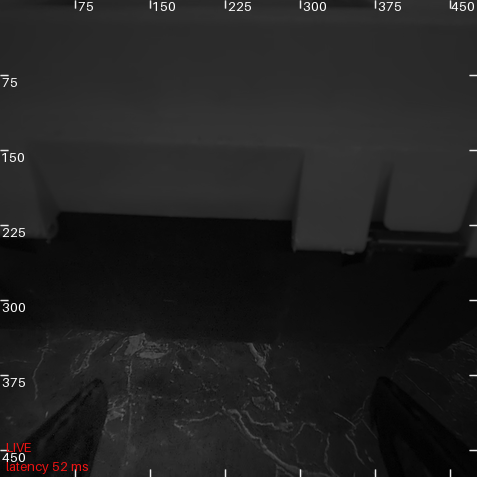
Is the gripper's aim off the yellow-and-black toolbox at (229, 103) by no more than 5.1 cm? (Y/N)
N
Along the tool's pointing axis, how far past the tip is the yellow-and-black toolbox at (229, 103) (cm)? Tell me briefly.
2.0 cm more.
